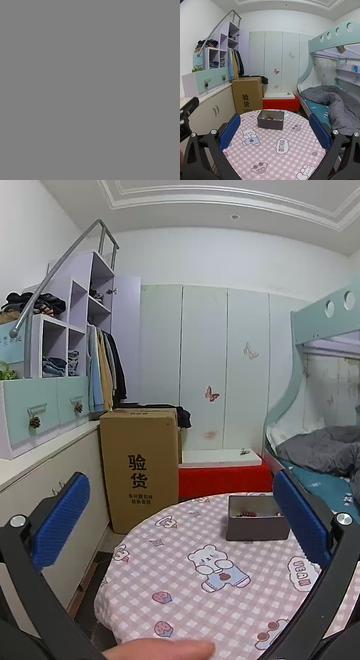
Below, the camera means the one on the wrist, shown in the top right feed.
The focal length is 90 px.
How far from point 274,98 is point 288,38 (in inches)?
54.61

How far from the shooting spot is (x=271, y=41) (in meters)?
1.696

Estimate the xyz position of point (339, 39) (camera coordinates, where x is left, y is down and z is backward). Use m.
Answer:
(-0.841, -0.621, -0.645)

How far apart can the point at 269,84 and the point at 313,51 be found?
1.256m

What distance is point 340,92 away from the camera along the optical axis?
1.181 m

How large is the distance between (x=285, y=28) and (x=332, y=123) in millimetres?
2050

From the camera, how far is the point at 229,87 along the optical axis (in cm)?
122.9

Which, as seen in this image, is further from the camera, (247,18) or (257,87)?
(247,18)

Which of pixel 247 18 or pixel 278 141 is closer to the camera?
pixel 278 141

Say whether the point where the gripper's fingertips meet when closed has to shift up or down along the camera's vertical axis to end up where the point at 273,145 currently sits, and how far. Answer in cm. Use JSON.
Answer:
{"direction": "down", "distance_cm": 21.8}

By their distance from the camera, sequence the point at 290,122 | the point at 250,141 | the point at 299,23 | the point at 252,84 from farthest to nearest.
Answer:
the point at 299,23 > the point at 252,84 > the point at 290,122 > the point at 250,141

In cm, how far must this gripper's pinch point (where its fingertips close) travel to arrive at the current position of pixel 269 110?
53.7

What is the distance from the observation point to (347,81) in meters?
1.337

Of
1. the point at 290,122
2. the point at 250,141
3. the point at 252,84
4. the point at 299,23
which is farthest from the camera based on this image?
the point at 299,23

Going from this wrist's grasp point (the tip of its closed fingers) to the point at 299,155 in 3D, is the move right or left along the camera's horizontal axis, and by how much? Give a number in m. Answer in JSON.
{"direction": "right", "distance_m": 0.110}

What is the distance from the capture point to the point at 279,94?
1.867 metres

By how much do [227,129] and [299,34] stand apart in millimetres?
2154

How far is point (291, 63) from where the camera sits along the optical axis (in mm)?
1822

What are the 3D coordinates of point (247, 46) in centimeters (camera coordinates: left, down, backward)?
(51.3, -95.1, -167.4)

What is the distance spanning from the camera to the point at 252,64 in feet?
6.127

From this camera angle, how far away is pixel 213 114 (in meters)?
0.823

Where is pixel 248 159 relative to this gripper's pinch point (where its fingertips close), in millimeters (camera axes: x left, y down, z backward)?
(102, 245, -127)

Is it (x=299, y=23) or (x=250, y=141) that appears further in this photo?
(x=299, y=23)

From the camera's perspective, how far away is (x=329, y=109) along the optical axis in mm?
1007

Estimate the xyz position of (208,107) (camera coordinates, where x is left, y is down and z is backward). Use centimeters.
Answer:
(67.2, 18.7, -74.1)

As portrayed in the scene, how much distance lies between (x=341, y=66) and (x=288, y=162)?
236.3 centimetres

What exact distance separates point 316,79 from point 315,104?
88.0 cm
